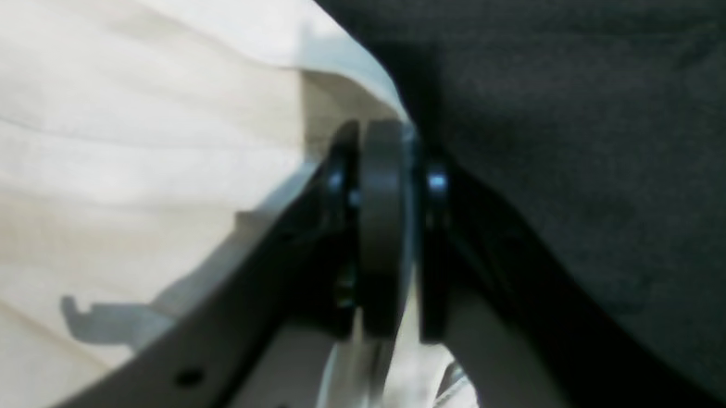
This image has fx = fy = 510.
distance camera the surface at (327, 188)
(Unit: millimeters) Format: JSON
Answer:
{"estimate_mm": 96}
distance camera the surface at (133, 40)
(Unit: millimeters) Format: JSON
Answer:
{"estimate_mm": 136}
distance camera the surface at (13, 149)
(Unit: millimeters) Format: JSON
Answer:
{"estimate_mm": 145}
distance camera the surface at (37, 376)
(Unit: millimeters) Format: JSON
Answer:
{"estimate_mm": 172}
